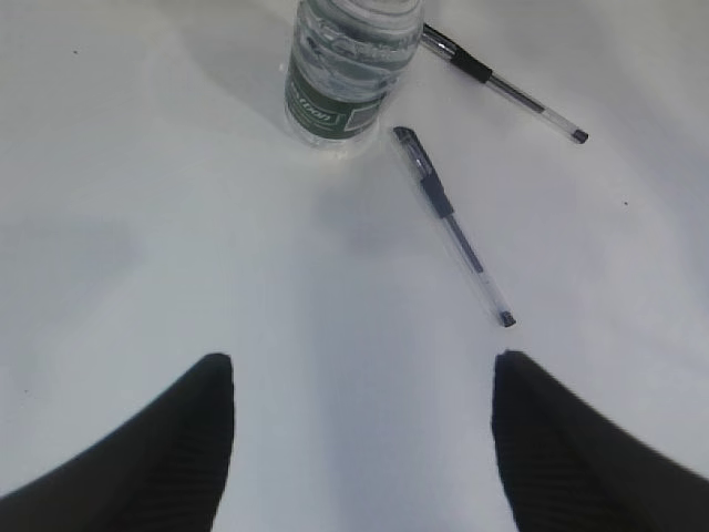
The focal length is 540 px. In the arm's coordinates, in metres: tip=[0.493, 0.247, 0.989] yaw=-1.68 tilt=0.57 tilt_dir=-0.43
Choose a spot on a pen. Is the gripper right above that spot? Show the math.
Pen: at (432, 185)
Going straight down, the gripper lands at: (288, 360)
Error right in the image ~ 0.090 m
Error up in the image ~ 0.114 m
Image right, in the arm's axes = (cos(yaw), sin(yaw)) = (cos(-1.68), sin(-1.68)) = (-0.109, -0.994)
Image up, in the arm's axes = (-sin(yaw), cos(yaw)) = (0.994, -0.109)
Move = error right * image right + error up * image up = 0.090 * (-0.109, -0.994) + 0.114 * (0.994, -0.109) = (0.104, -0.102) m
Goal = tip + move = (0.493, 0.247) + (0.104, -0.102) = (0.597, 0.145) m
Distance to move = sqrt(0.104**2 + (-0.102)**2) = 0.146 m
Lined up (within 0.02 m)? 0.146 >= 0.02, so no
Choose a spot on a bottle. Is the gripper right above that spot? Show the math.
Bottle: at (352, 49)
Going straight down, the gripper lands at: (288, 360)
Error right in the image ~ 0.014 m
Error up in the image ~ 0.138 m
Image right, in the arm's axes = (cos(yaw), sin(yaw)) = (cos(-1.68), sin(-1.68)) = (-0.109, -0.994)
Image up, in the arm's axes = (-sin(yaw), cos(yaw)) = (0.994, -0.109)
Move = error right * image right + error up * image up = 0.014 * (-0.109, -0.994) + 0.138 * (0.994, -0.109) = (0.136, -0.029) m
Goal = tip + move = (0.493, 0.247) + (0.136, -0.029) = (0.629, 0.218) m
Distance to move = sqrt(0.136**2 + (-0.029)**2) = 0.139 m
Lined up (within 0.02 m)? 0.139 >= 0.02, so no
